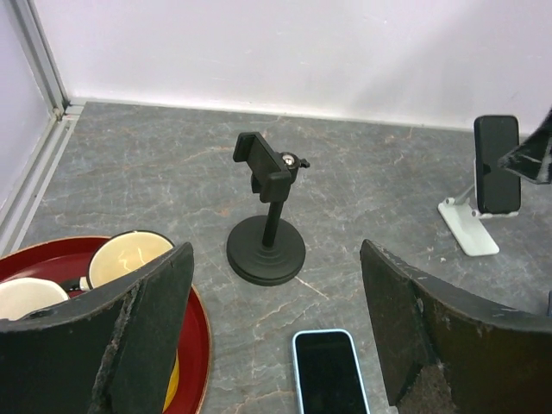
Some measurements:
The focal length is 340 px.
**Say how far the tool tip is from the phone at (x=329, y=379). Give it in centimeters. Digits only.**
29.1

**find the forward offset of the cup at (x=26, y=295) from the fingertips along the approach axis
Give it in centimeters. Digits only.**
4.7

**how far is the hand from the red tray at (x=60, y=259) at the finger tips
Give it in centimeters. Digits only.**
39.2

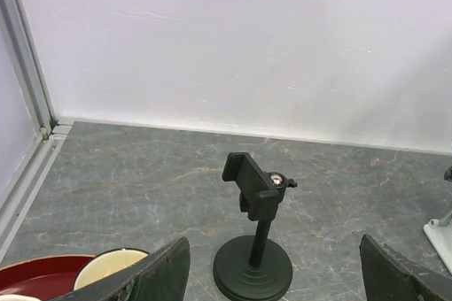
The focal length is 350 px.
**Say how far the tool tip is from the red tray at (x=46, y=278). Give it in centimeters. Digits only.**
40.4

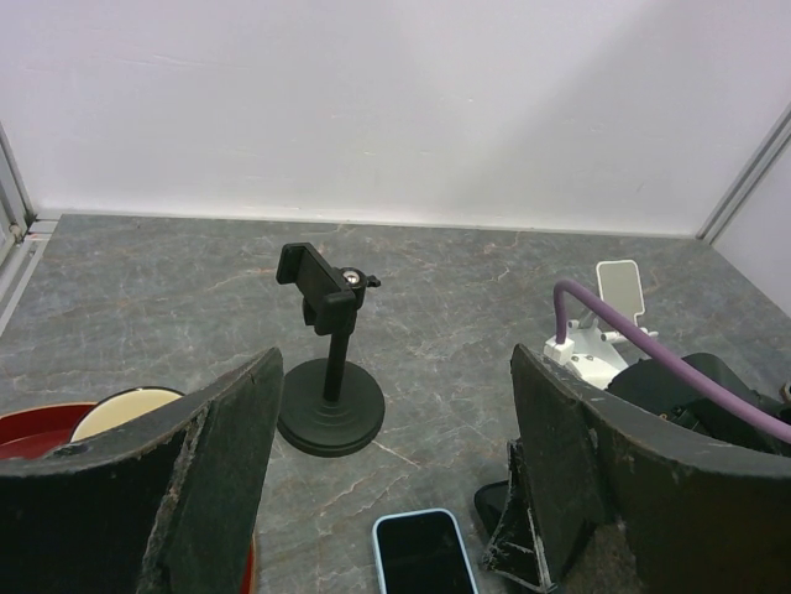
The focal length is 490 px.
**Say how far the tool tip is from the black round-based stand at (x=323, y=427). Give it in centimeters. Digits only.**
33.2

